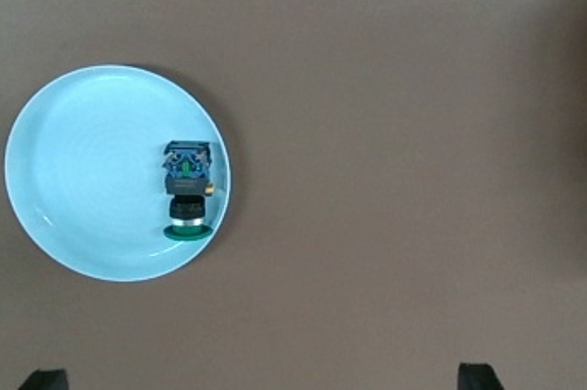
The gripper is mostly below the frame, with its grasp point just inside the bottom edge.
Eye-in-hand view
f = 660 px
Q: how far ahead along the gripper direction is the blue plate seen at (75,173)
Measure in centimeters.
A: 39.1 cm
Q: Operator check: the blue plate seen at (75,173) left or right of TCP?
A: left
